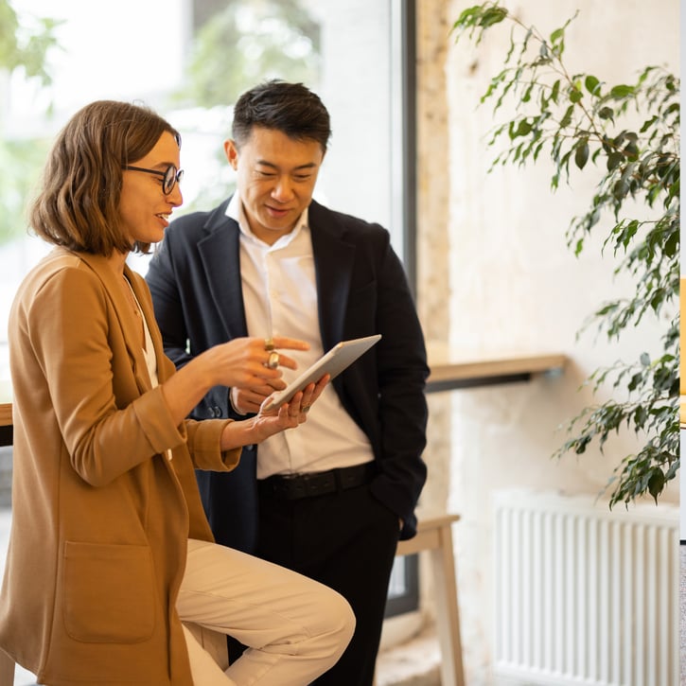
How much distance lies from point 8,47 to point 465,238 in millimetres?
1652

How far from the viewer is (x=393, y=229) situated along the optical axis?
12.5ft

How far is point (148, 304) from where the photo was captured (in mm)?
1858

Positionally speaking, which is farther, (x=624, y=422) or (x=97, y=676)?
(x=624, y=422)

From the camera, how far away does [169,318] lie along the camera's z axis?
7.60 feet

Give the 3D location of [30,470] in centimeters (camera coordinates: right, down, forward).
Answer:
(-50, 20, 165)

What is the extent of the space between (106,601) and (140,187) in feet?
2.20

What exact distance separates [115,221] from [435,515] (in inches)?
61.8

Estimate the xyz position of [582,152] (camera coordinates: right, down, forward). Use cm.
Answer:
(55, -44, 238)

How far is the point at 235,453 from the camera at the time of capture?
6.48ft

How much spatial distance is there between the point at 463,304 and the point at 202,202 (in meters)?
1.01

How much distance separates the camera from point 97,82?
3.02 metres

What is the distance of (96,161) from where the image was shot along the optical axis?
167 cm

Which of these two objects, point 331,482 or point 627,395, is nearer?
point 331,482

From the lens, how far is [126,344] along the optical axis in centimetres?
167

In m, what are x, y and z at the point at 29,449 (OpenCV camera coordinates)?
(-0.50, 0.17, 1.64)

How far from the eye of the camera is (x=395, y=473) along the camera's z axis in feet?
7.41

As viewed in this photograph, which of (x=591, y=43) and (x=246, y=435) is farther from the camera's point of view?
(x=591, y=43)

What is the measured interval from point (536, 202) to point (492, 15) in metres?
0.97

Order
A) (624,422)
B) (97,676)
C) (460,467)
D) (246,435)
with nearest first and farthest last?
(97,676) < (246,435) < (624,422) < (460,467)

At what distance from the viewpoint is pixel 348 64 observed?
12.0 feet

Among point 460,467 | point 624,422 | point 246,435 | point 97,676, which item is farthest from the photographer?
point 460,467

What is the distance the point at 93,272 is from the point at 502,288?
83.2 inches
